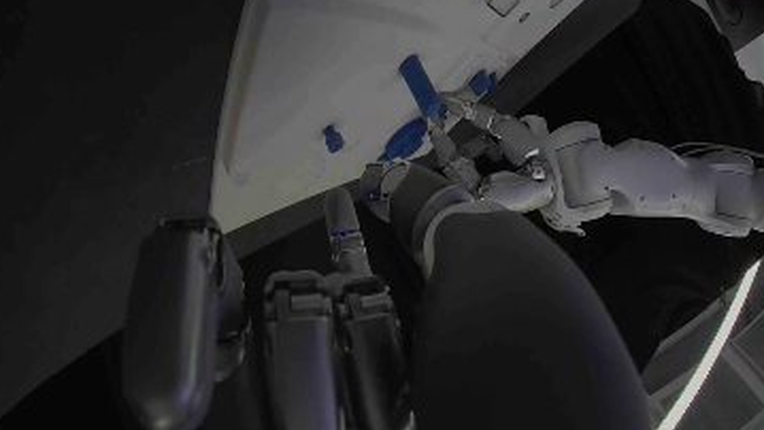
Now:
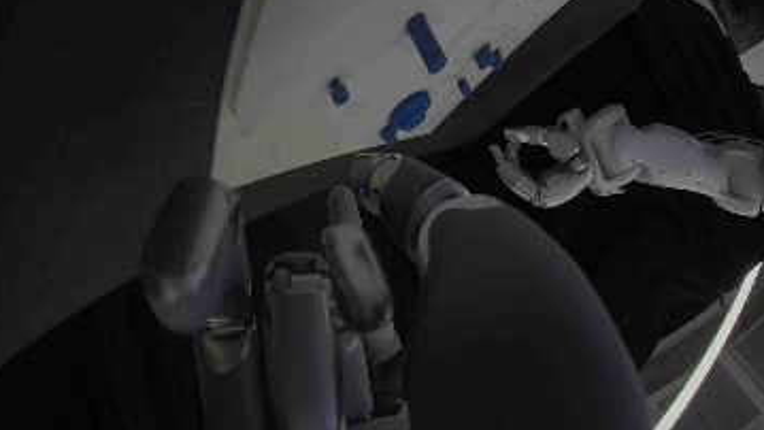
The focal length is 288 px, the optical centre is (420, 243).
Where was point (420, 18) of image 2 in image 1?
[413, 59]
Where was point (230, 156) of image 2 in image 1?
[228, 203]
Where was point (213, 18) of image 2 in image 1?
[201, 82]
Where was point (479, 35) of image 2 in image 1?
[474, 63]
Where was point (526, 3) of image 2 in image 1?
[521, 27]
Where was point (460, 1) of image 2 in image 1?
[454, 35]
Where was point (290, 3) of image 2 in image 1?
[278, 66]
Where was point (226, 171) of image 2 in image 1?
[224, 216]
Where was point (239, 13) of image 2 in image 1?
[227, 75]
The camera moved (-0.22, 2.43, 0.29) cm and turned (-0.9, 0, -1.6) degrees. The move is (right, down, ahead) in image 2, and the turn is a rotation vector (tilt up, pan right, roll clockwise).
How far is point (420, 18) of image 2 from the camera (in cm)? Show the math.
Match in image 1: (413, 59)
Lens distortion: too large to triangulate
Estimated depth ≈ 18.9 cm
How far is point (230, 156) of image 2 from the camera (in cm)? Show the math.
Match in image 1: (228, 203)
Lens distortion: too large to triangulate
Estimated depth ≈ 21.0 cm
